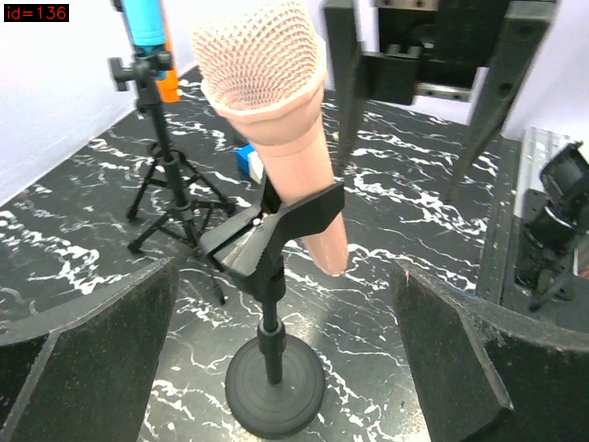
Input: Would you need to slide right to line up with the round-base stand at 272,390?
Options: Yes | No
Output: No
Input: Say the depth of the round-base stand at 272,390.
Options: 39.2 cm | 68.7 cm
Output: 39.2 cm
